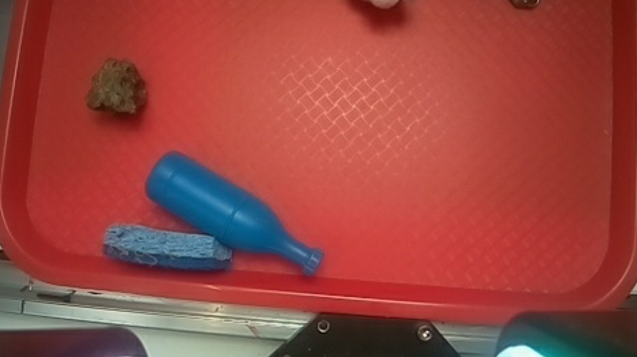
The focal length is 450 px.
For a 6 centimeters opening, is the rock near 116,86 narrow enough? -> Yes.
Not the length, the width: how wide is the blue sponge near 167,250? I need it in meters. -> 0.023 meters.
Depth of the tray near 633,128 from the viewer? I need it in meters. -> 0.280 meters.
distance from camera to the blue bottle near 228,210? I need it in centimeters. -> 26.7 centimeters.
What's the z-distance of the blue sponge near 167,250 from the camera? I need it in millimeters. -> 269 millimeters.
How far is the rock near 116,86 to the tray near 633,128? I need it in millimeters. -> 331 millimeters.
